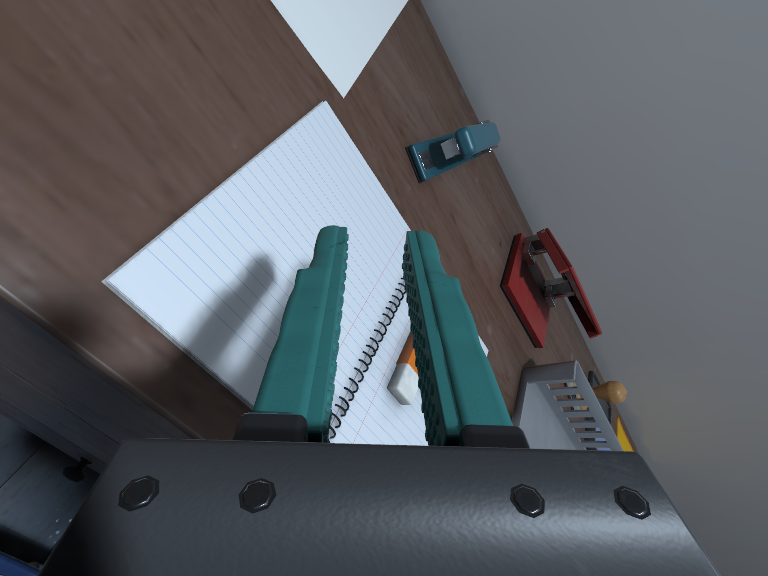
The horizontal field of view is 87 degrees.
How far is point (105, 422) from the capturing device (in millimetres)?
331

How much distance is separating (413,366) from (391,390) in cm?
2.6

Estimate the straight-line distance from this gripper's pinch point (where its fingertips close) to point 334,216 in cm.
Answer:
12.9

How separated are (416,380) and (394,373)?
0.019 meters

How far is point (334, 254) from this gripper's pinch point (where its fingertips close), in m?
0.031

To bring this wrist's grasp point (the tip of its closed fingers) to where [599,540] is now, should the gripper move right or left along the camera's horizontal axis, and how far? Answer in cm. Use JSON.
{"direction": "right", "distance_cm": 3.1}

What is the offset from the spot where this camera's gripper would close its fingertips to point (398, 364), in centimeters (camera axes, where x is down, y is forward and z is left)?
(7.5, 14.1, -1.4)

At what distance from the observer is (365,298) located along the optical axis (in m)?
0.298

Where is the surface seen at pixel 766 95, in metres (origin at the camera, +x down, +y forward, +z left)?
(-0.204, 0.431, -0.406)

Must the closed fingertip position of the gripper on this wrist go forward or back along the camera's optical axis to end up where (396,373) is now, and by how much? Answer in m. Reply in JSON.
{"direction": "forward", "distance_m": 0.135}

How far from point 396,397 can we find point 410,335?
0.052 meters

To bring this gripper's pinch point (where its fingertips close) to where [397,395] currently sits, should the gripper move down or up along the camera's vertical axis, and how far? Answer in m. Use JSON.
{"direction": "down", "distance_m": 0.095}

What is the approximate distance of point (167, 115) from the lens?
212 mm

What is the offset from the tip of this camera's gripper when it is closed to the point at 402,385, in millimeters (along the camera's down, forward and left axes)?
(87, 127, -17)

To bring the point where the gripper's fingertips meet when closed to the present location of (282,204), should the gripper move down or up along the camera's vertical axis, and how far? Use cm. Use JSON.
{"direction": "up", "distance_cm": 3.5}

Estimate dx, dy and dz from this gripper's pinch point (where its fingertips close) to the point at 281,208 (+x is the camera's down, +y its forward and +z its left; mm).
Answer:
(-33, 86, 61)

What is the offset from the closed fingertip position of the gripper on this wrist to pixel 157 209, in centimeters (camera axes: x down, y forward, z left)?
(-2.2, 3.2, 10.8)

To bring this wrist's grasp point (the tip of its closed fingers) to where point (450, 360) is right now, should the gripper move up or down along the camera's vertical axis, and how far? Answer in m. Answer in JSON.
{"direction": "down", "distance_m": 0.034}

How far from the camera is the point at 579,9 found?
44.0 cm

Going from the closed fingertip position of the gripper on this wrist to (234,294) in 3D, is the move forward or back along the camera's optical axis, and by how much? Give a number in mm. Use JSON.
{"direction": "forward", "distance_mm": 51}
